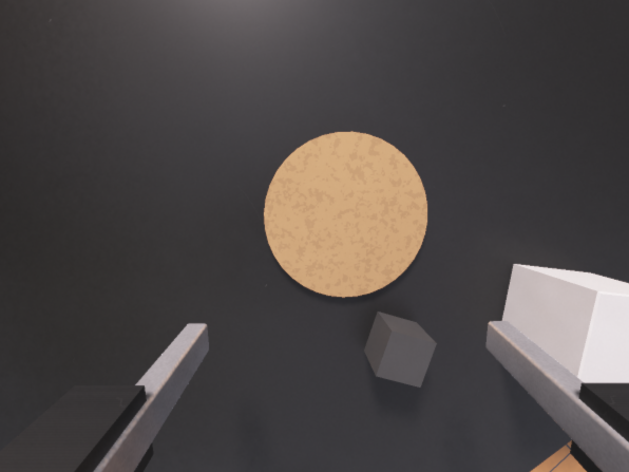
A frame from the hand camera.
How far away does the coaster near <345, 213> sit from the point where this was shot? (in cm)
16.1 cm

How far away does the spot at <608, 149> sit from the point where this was shot? (in cm)
17.2 cm

Find the distance between the block near <399, 350> and the camera. (in cm)
15.3 cm

Camera-to-spot at <480, 76> range? (in cm)
16.0 cm

What's the camera depth reading for the spot at <169, 120>? (in cm)
15.1 cm

Looking at this photo, is the spot at <118, 136> or the spot at <178, 431> farther from where the picture was taken?
the spot at <178, 431>

Camera distance of the spot at <336, 167>? (in cm)
15.7 cm

